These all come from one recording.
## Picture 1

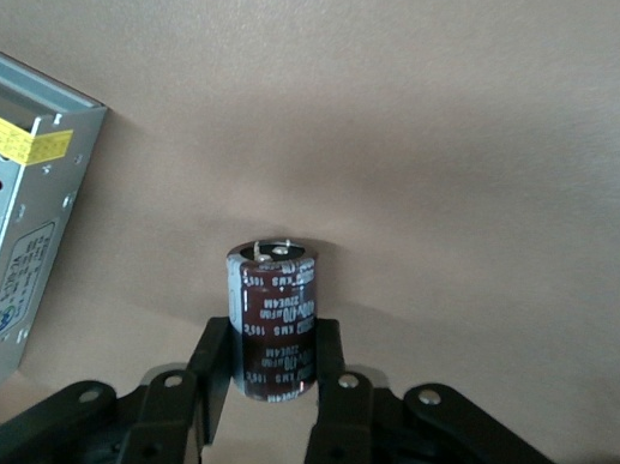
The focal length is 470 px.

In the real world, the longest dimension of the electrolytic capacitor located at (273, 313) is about 2 inches.
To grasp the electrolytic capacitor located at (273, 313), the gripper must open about 1 inch.
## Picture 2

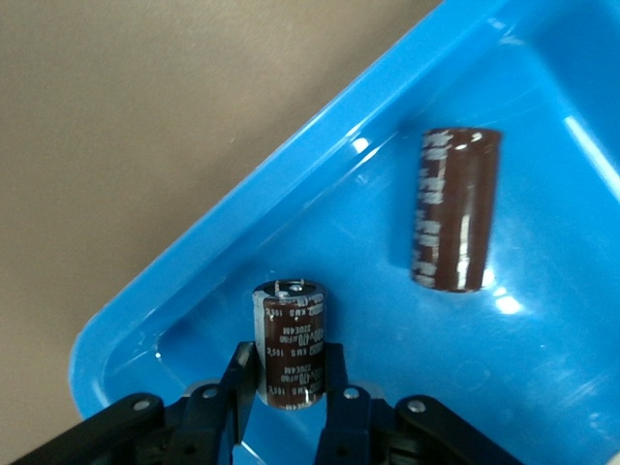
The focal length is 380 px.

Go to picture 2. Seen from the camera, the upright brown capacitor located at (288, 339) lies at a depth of 6 inches.
